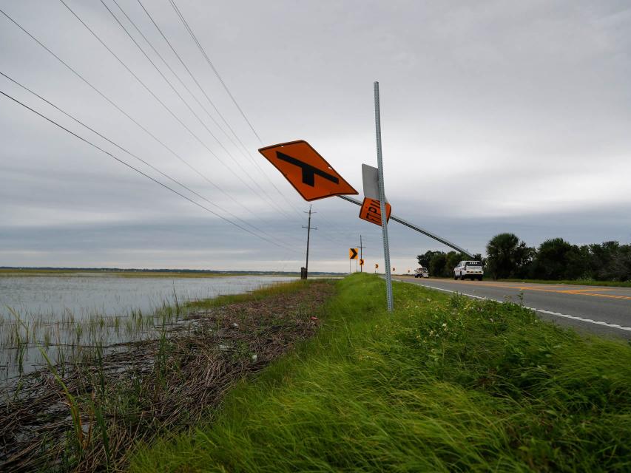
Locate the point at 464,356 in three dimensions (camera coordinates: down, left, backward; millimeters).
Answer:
(1147, -1422, -3414)

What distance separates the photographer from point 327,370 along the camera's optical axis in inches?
150

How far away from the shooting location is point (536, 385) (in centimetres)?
259

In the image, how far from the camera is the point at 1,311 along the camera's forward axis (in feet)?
46.5

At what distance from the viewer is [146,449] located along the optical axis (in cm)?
310

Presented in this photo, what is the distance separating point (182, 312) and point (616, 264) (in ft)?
130

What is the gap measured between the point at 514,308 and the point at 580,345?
2.01 m

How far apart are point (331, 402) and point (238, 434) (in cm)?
75

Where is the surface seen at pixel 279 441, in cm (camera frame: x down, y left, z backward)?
(140, 24, -241)

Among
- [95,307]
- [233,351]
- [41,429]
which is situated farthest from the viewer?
[95,307]

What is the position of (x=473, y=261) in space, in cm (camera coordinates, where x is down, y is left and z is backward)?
(292, -1795, -4088)

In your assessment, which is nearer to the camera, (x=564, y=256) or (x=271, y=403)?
(x=271, y=403)

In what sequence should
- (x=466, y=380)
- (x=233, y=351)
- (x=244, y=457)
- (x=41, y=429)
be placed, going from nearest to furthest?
(x=244, y=457) → (x=466, y=380) → (x=41, y=429) → (x=233, y=351)

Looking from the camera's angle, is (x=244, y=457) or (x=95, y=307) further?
(x=95, y=307)

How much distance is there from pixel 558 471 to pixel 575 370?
1.13 metres

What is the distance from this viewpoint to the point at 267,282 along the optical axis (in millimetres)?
44062

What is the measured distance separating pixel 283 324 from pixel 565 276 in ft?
191

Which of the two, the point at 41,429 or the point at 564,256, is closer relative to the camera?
the point at 41,429

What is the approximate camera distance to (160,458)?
2.77 m

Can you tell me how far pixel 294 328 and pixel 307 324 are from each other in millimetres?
617

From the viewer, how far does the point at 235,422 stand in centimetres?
313

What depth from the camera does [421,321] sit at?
198 inches

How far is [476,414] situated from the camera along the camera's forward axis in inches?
85.5
